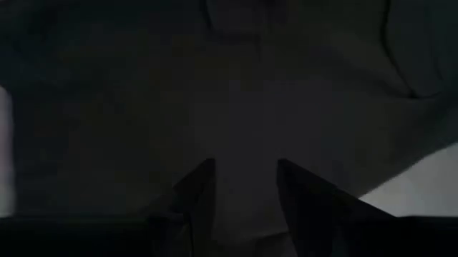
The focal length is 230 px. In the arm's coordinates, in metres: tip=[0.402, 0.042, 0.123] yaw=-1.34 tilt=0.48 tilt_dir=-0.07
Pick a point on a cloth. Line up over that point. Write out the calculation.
Cloth: at (229, 86)
Going straight down, the gripper lands at: (224, 163)
Error right in the picture ≈ 0.005 m
Error up in the picture ≈ 0.076 m
Picture right, in the arm's axes = (cos(yaw), sin(yaw)) = (cos(-1.34), sin(-1.34)) = (0.229, -0.973)
Picture up, in the arm's axes = (-sin(yaw), cos(yaw)) = (0.973, 0.229)
Move = error right × picture right + error up × picture up = 0.005 × (0.229, -0.973) + 0.076 × (0.973, 0.229) = (0.075, 0.013) m
New position = tip + move = (0.402, 0.042) + (0.075, 0.013) = (0.477, 0.055) m
Distance to move = √(0.075² + 0.013²) = 0.076 m
Lined up to begin with (within 0.02 m)? 0.076 ≥ 0.02, so no
